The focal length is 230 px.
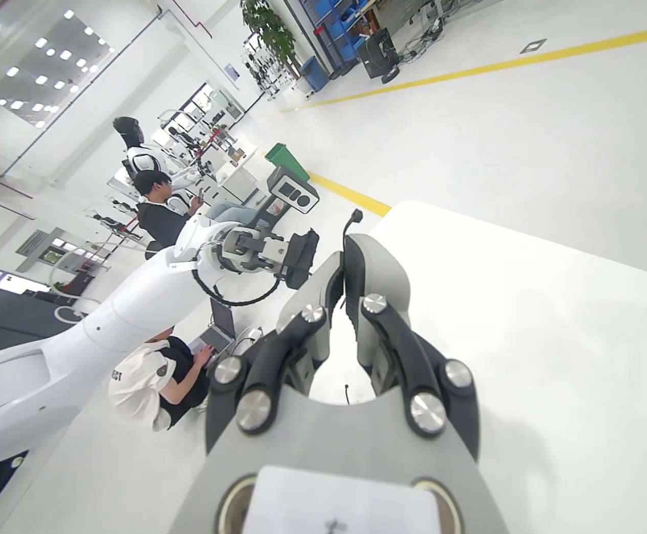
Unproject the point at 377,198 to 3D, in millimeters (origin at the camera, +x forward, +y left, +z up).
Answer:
(1733, -432, 550)

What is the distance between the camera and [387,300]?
0.10 m

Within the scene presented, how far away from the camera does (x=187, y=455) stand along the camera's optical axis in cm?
163.0

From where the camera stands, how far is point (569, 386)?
0.24m

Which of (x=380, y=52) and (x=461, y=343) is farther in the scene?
(x=380, y=52)

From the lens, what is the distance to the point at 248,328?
1.90m

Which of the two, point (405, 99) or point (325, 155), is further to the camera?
point (325, 155)

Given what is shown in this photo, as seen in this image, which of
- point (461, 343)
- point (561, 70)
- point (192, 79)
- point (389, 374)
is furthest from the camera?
point (192, 79)

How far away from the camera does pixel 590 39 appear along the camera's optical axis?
118.3 cm

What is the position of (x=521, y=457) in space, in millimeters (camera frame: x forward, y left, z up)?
(245, -215, -204)

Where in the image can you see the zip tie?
(356, 217)

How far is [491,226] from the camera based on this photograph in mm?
380

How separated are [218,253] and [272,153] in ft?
8.10

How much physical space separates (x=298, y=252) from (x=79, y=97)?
7.22 m

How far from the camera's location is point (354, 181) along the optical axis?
6.744ft

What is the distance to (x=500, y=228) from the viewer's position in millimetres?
368

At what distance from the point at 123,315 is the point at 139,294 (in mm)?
36

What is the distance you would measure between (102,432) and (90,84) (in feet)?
19.90
